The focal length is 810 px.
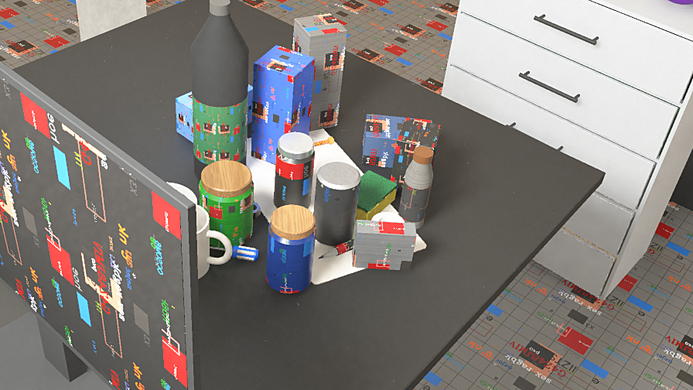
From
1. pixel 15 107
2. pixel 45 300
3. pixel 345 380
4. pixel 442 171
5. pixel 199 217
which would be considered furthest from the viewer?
pixel 442 171

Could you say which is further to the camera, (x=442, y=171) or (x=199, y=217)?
(x=442, y=171)

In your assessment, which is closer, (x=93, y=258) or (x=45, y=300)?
(x=93, y=258)

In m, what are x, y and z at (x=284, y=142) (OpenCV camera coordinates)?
(-0.096, -0.080, 1.246)

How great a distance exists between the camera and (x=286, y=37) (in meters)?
1.77

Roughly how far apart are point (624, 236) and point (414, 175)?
1.17 meters

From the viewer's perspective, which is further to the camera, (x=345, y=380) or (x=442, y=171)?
(x=442, y=171)

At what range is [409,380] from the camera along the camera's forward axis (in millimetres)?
1075

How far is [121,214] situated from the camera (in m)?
0.68

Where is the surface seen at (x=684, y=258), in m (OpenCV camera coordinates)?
(1.052, 0.196, 2.522)

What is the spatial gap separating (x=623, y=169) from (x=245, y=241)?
122.5 cm

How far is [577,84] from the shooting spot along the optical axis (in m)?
2.07

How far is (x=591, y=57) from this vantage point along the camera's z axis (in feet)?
6.61

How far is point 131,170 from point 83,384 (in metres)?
0.48

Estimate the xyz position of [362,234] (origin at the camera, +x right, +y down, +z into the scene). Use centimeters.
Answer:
(2.3, 5.8, 118.6)

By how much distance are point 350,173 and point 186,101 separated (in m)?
0.37

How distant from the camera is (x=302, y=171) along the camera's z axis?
1253mm

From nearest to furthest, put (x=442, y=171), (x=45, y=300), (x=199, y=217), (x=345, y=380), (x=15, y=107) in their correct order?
(x=15, y=107) < (x=45, y=300) < (x=345, y=380) < (x=199, y=217) < (x=442, y=171)

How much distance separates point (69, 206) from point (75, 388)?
0.35 m

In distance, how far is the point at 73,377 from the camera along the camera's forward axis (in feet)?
3.31

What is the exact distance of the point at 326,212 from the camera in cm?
121.5

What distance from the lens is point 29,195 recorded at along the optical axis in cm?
80.2

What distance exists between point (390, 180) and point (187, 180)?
339mm
